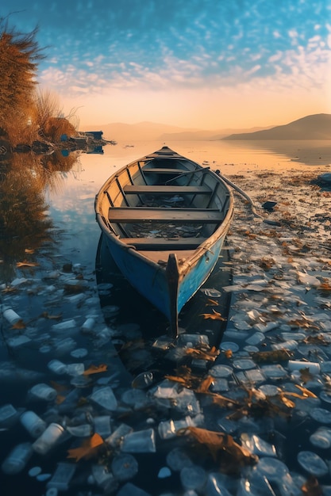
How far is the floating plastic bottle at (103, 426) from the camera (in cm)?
264.5
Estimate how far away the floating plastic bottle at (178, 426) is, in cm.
265.8
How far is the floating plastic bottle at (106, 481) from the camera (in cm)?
223.8
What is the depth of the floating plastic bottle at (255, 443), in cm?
248.8
